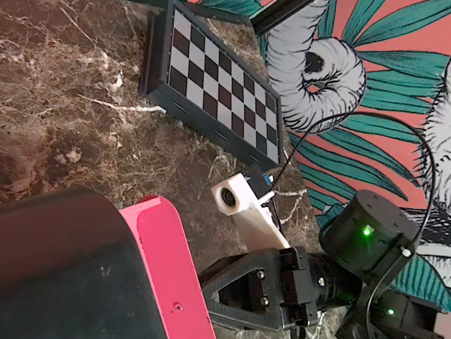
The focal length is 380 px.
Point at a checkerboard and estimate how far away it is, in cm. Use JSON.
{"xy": [198, 80], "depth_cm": 46.5}
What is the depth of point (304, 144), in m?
0.771
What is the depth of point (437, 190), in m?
0.638
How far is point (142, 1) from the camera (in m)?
0.502
